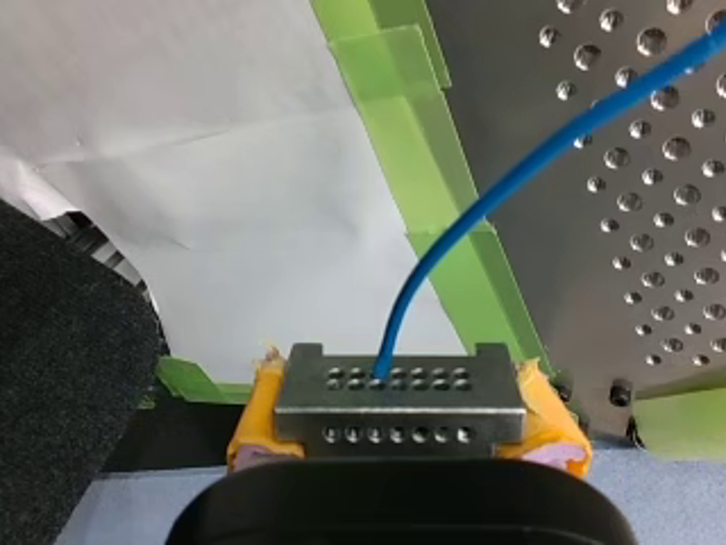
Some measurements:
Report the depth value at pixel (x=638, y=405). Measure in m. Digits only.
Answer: 0.335
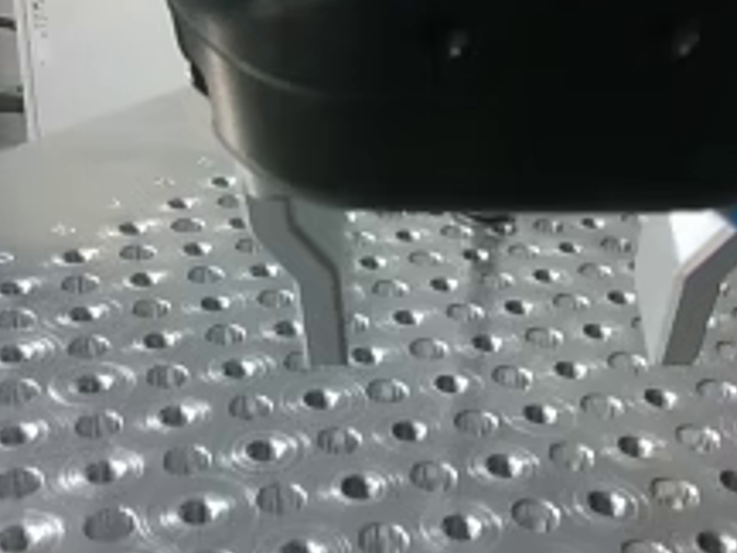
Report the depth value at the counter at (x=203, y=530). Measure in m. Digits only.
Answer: 0.173
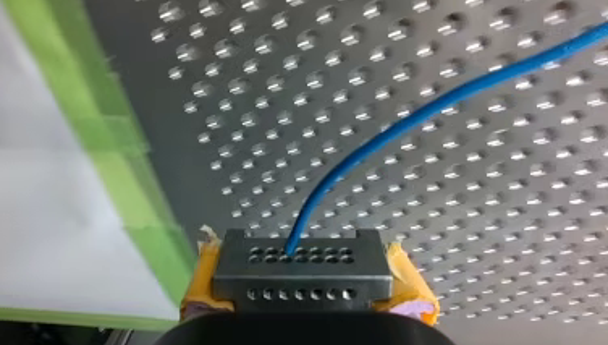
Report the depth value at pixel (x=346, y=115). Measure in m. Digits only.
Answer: 0.243
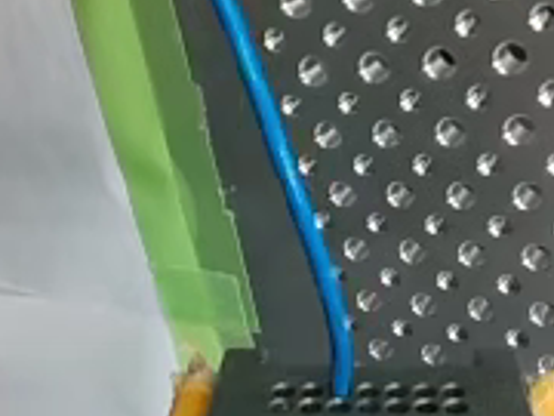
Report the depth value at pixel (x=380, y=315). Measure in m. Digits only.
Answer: 0.307
